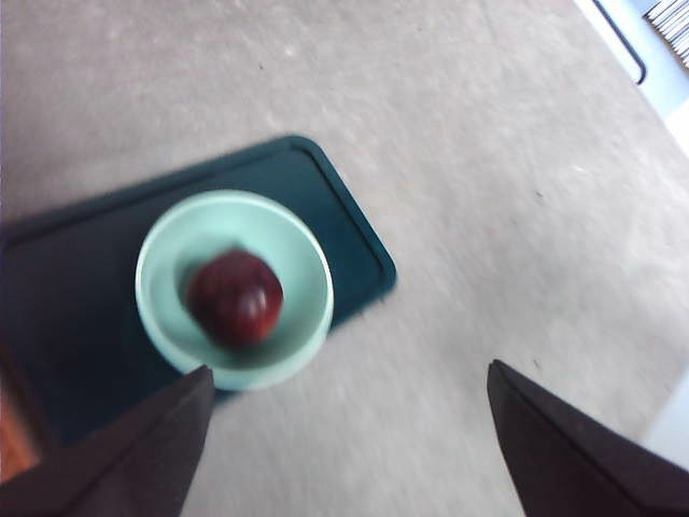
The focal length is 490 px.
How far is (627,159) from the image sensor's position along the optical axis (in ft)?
2.17

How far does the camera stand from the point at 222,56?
44.0 centimetres

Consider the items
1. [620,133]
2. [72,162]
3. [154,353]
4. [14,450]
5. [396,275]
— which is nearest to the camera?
[14,450]

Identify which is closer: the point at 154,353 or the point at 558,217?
the point at 154,353

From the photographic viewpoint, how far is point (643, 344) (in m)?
0.54

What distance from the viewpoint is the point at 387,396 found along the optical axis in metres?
0.38

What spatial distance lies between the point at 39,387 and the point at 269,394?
0.14m

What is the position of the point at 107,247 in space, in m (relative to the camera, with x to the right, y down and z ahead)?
(-0.167, -0.008, 0.334)

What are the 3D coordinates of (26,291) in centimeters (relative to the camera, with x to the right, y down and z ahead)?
(-20.0, 2.0, 30.2)

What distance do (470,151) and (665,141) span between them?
15.45 inches

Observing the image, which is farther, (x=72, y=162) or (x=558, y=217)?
(x=558, y=217)

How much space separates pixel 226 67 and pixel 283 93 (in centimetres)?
5.4

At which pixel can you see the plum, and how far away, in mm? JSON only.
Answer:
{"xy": [237, 298], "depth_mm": 300}

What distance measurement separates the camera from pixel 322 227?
0.41m

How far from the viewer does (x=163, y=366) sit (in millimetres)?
321

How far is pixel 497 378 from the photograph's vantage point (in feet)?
0.38

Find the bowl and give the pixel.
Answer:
(162,323)

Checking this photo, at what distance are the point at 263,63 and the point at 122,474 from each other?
435 mm

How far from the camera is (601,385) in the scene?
19.17 inches
